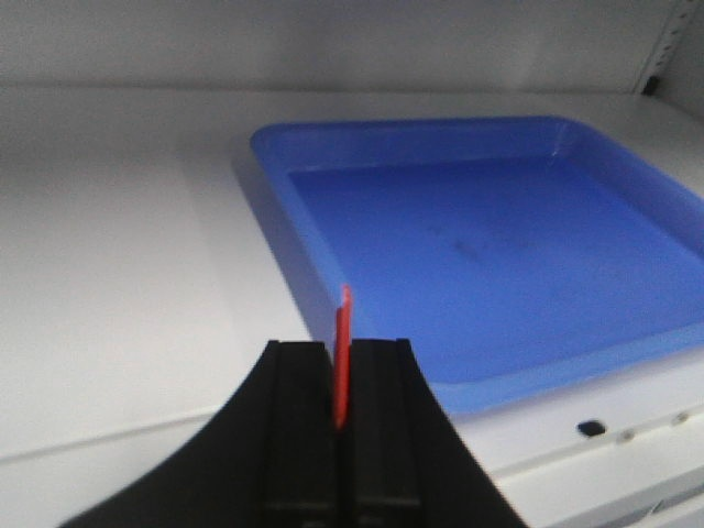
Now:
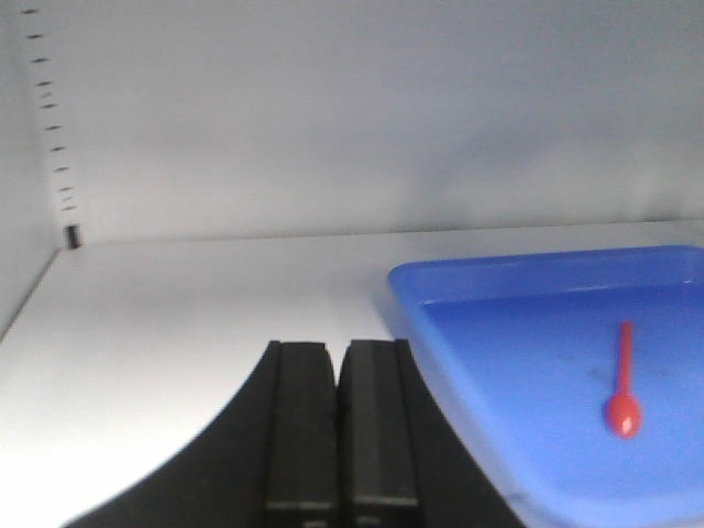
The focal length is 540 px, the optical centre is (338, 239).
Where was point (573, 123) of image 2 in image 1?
out of view
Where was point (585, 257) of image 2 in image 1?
[461, 126]
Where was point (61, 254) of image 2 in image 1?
out of view
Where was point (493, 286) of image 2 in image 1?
[365, 154]
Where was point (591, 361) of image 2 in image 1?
[457, 234]
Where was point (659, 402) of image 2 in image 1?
[517, 274]
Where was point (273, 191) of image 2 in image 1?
[108, 28]
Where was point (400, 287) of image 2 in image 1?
[265, 153]
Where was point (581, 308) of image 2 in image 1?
[452, 179]
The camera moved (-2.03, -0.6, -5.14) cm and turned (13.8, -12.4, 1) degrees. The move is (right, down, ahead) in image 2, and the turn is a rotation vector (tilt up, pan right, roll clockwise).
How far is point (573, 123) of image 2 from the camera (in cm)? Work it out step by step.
Same point in image 1: out of view, so can't triangulate
Estimated depth ≈ 60.5 cm
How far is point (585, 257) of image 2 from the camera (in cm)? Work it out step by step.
Same point in image 1: (461, 126)
Lens distortion: small
With the camera's turn undone = (461, 126) rotated by (-13.8, 12.4, -1) degrees = (588, 251)
Parallax in y = 251 - 257 = -6 px, too small to triangulate
Estimated depth ≈ 48.9 cm
